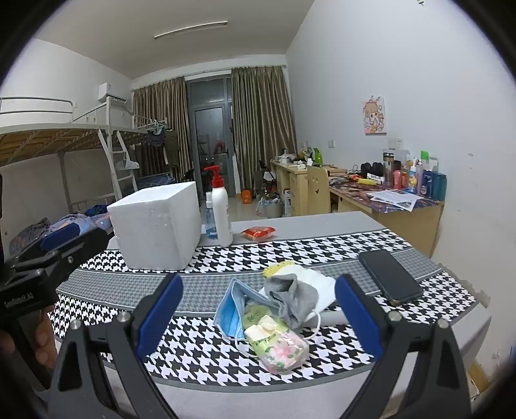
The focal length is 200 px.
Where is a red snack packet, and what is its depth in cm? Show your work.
Position in the image: (258, 232)
Opposite edges: (240, 233), (273, 233)
Size in the image = 273 − 240 = 33 px
Real size ≈ 9.1 cm
Depth = focal length × real size / size in the image = 200 × 9.1 / 33 = 55.2 cm
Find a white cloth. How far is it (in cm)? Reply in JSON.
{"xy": [317, 284], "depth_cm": 29.7}
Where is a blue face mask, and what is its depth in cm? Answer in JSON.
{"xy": [229, 311], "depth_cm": 25.1}
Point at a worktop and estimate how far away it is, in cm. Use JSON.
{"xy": [199, 351], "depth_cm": 20.8}
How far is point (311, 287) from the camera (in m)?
0.28
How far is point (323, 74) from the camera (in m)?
1.88
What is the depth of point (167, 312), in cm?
8.5
